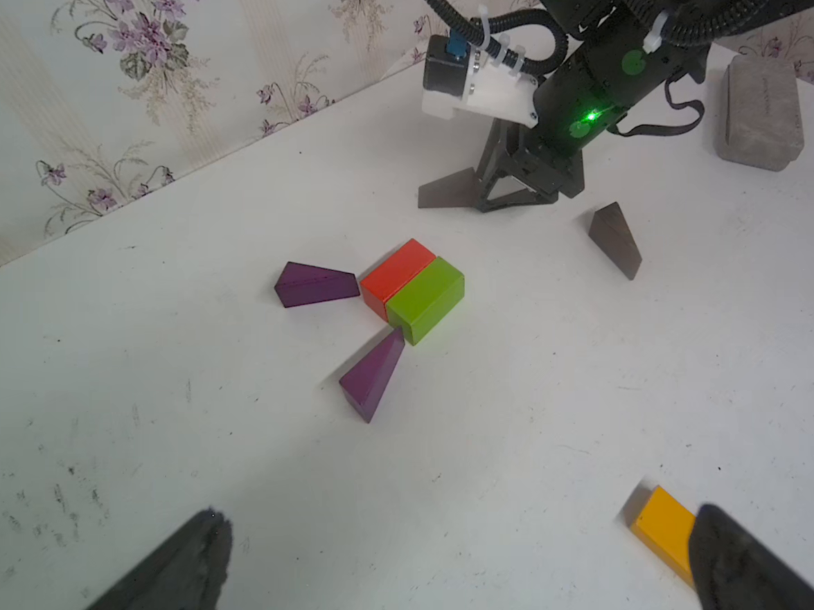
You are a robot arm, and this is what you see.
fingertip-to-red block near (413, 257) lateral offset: 37 mm left
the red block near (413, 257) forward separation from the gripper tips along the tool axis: 282 mm
